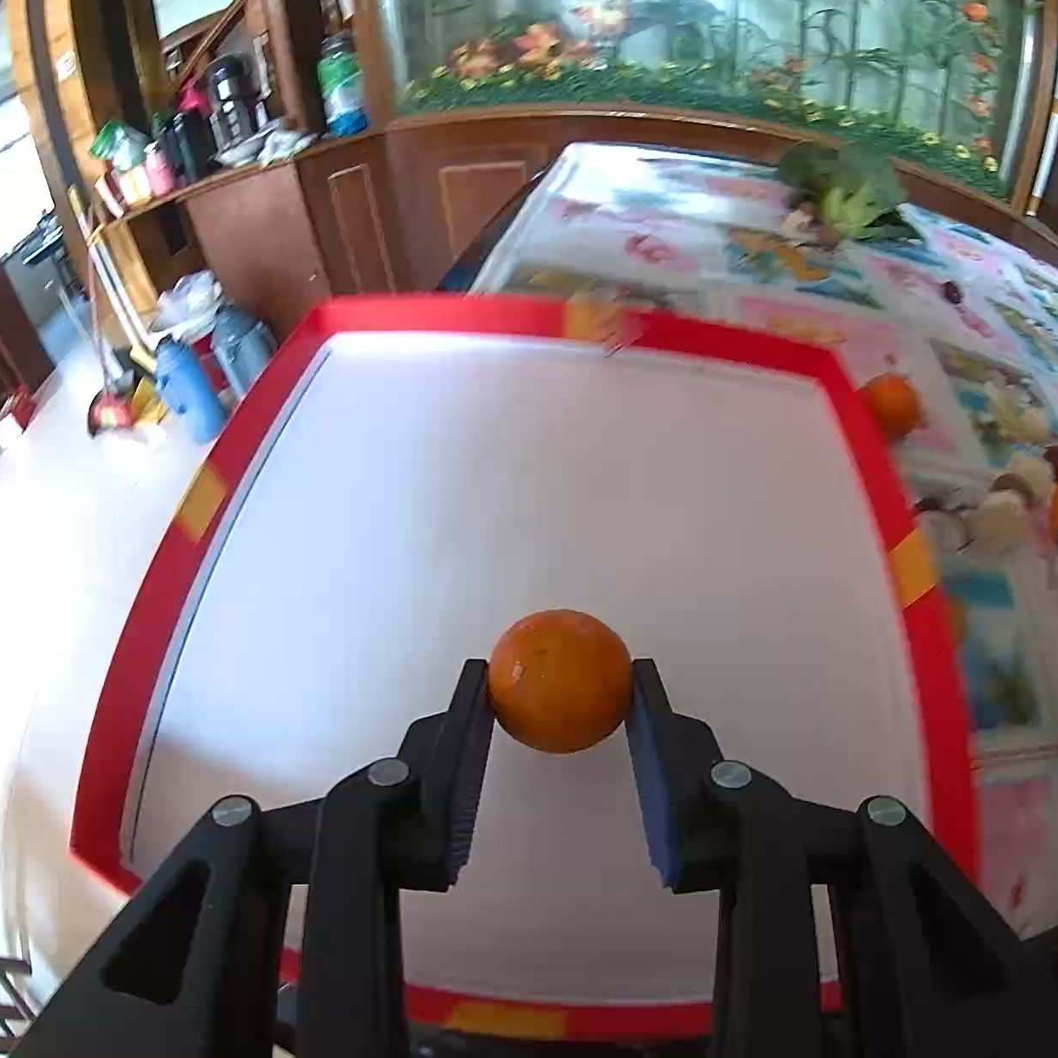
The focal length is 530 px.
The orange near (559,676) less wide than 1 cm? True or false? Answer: False
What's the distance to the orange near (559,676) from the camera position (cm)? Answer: 10.3
